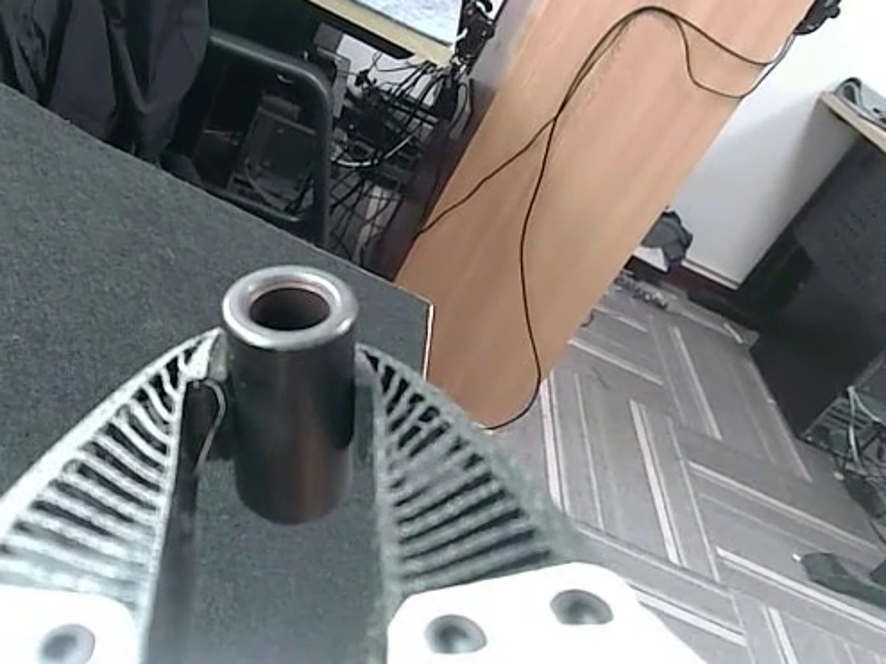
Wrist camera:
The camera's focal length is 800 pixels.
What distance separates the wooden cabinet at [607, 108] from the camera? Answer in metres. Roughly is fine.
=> Approximately 1.36 m.
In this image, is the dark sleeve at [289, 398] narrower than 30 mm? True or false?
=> True.
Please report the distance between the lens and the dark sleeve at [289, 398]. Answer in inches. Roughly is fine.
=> Approximately 5 in.
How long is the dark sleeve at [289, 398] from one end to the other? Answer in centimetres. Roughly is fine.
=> Approximately 4 cm.
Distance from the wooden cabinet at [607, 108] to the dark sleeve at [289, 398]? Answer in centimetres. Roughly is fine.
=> Approximately 135 cm.
